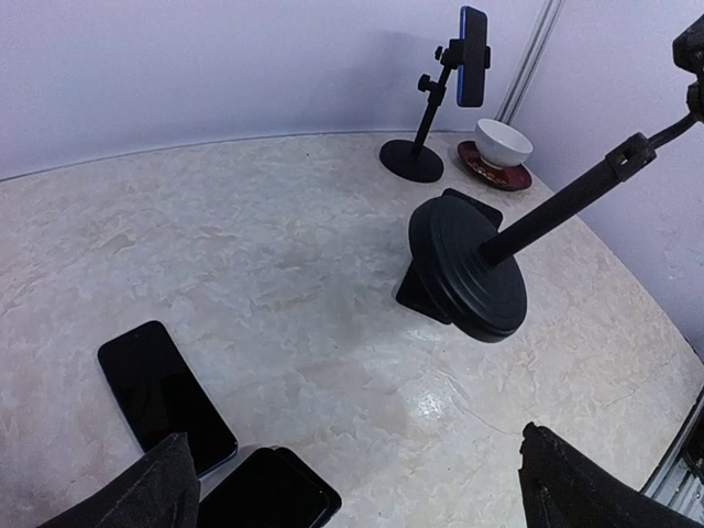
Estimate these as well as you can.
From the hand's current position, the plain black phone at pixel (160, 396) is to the left.
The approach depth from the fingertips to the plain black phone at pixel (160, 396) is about 14.4 centimetres.
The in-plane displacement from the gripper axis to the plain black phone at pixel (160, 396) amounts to 16.0 centimetres to the left and 13.5 centimetres down.
